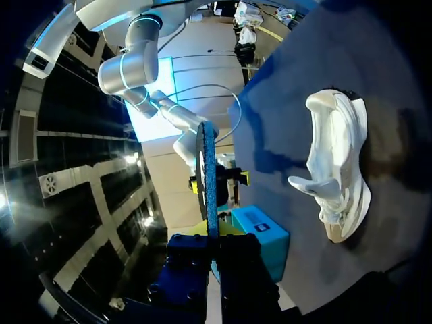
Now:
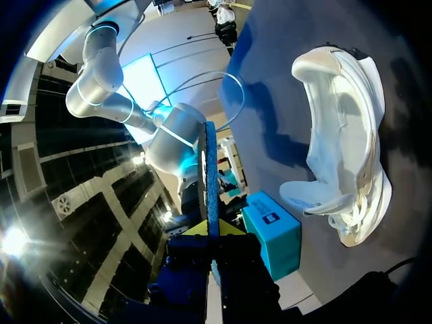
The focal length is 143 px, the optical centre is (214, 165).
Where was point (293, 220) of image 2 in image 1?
[283, 231]
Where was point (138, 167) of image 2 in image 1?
[129, 166]
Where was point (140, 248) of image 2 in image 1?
[116, 246]
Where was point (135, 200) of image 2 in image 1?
[120, 198]
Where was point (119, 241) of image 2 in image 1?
[96, 235]
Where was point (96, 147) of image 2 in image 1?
[93, 136]
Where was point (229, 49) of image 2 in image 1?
[243, 70]
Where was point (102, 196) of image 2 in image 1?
[89, 186]
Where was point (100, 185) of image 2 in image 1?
[89, 175]
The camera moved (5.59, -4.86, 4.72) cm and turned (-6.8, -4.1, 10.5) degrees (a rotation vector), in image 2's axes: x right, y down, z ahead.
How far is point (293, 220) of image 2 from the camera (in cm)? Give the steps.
In image 1: (283, 231)
Lens distortion: too large to triangulate
Estimated depth ≈ 41.6 cm
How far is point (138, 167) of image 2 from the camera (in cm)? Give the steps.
In image 1: (129, 166)
Lens distortion: too large to triangulate
Estimated depth ≈ 533.7 cm
